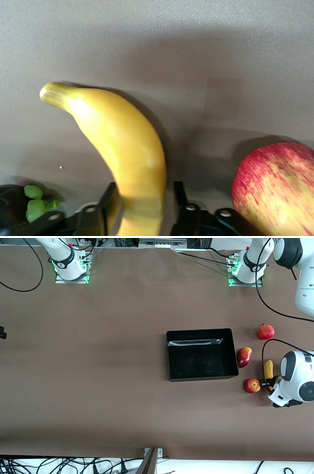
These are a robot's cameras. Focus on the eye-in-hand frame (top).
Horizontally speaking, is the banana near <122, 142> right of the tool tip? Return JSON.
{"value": false}
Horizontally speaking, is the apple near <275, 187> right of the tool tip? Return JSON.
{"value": true}
